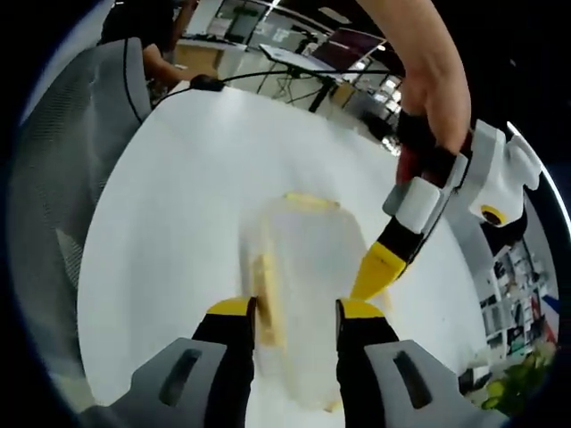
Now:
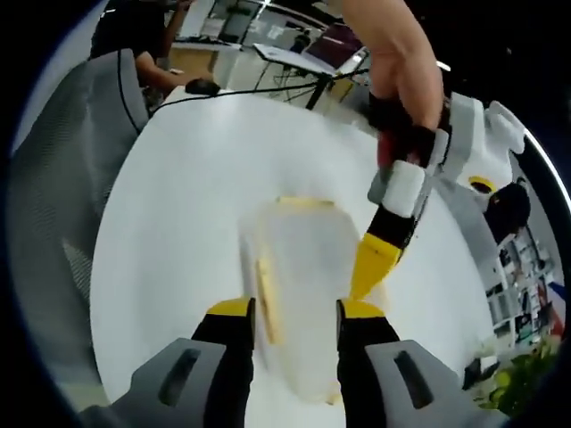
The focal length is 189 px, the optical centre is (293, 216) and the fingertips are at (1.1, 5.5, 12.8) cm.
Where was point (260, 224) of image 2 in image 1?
[263, 220]
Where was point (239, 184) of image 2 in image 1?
[242, 180]
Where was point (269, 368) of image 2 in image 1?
[267, 373]
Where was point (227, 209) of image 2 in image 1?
[228, 205]
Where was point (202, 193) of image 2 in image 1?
[204, 186]
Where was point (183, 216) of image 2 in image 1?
[182, 209]
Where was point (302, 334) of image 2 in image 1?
[302, 337]
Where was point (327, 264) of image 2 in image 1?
[330, 265]
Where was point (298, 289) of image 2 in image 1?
[299, 290]
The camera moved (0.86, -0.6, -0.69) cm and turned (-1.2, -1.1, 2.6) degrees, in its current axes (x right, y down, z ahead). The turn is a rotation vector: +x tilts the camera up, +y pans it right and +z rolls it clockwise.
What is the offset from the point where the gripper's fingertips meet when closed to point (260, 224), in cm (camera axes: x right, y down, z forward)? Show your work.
Same point in image 1: (263, 220)
Lens distortion: small
With the camera's turn undone = (263, 220) rotated by (1.2, 1.1, -2.6) degrees = (267, 217)
Parallax in x = 267 - 260 = 7 px, too small to triangulate
Depth ≈ 23.5 cm
Right of the camera = (x - centre x) · depth / focal length = (260 - 293) · 23.5 / 189 = -4.1 cm
Down from the camera = (y - centre y) · depth / focal length = (224 - 216) · 23.5 / 189 = 1.0 cm
From the fingertips = (right, down, depth) - fingertips = (-4.1, 1.0, 23.5) - (1.1, 5.5, 12.8) = (-5.2, -4.5, 10.7) cm
Between the fingers? no
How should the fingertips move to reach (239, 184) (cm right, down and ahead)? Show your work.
Same point in image 1: (242, 180)
Lens distortion: small
With the camera's turn undone = (242, 180) rotated by (1.2, 1.1, -2.6) degrees = (244, 178)
Parallax in y = 178 - 184 = -6 px, too small to triangulate
Depth ≈ 25.9 cm
Right of the camera ≈ -7.7 cm
Down from the camera ≈ -4.7 cm
From the fingertips = (right, down, depth) - fingertips = (-7.7, -4.7, 25.9) - (1.1, 5.5, 12.8) = (-8.8, -10.2, 13.1) cm
Between the fingers? no
